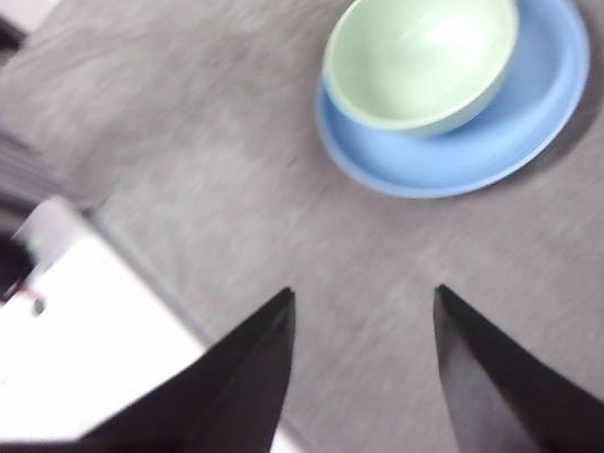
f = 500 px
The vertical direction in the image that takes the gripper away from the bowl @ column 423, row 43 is down.
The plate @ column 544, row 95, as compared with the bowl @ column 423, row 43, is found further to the right in the image.
